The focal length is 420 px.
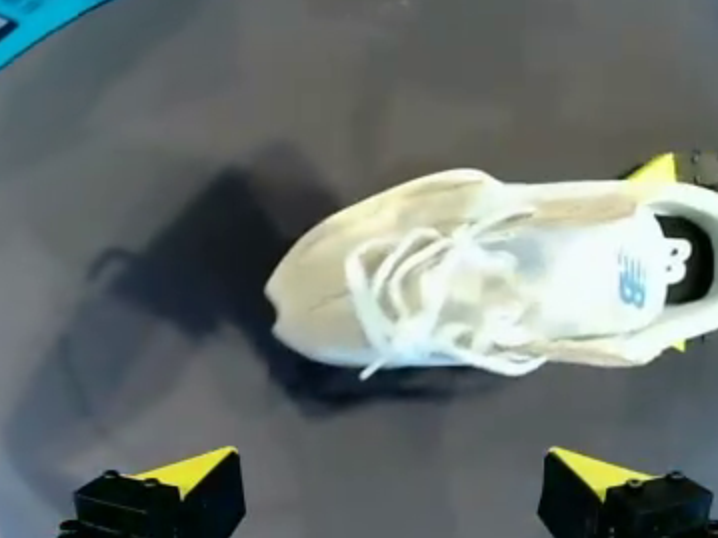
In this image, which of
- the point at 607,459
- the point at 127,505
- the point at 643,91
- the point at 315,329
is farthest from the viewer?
the point at 607,459

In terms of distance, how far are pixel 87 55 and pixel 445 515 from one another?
0.50 metres

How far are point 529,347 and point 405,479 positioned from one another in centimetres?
17.0

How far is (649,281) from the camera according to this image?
0.16m

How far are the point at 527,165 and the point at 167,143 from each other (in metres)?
0.26

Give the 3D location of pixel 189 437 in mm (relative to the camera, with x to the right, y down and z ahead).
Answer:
(-140, 132, 303)

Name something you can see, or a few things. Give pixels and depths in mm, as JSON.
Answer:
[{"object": "shoe", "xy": [531, 275], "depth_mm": 168}]

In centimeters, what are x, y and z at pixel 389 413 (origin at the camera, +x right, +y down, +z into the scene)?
(2.0, 9.9, 27.8)

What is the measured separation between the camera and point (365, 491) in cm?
28.6

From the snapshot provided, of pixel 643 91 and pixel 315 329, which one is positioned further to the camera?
pixel 643 91

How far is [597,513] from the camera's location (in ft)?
0.23

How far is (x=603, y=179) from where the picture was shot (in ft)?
0.81

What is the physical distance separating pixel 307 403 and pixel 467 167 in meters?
0.19

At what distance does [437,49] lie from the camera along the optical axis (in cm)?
25.6

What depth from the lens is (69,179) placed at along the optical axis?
304 mm

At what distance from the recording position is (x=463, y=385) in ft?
0.89

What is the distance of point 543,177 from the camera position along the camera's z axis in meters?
0.25

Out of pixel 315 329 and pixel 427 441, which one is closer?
pixel 315 329
